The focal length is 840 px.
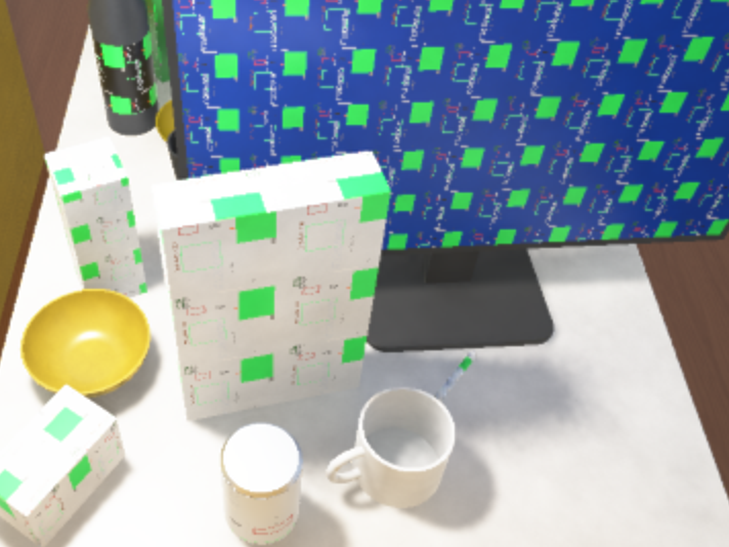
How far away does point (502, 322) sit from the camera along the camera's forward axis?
99.5 centimetres

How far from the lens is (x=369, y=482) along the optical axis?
830 mm

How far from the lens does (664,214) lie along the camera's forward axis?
0.968 m

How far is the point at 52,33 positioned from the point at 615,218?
2.093m

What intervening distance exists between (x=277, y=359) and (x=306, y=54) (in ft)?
0.987

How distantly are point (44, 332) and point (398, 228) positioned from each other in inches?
16.10

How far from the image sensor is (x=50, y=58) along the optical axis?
95.54 inches

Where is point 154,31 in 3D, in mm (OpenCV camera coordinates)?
(-300, -347, 1177)

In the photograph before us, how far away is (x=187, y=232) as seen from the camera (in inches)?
26.12

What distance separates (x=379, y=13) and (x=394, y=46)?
37 mm

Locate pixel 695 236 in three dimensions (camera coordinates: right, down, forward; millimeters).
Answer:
(372, -42, 1007)

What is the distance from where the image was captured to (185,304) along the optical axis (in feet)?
2.398

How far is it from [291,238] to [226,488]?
0.762 feet

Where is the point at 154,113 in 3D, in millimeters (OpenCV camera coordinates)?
(-296, -226, 1160)

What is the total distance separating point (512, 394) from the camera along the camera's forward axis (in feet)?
3.101

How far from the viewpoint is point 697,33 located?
2.564 feet

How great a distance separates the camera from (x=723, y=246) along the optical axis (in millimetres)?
2159
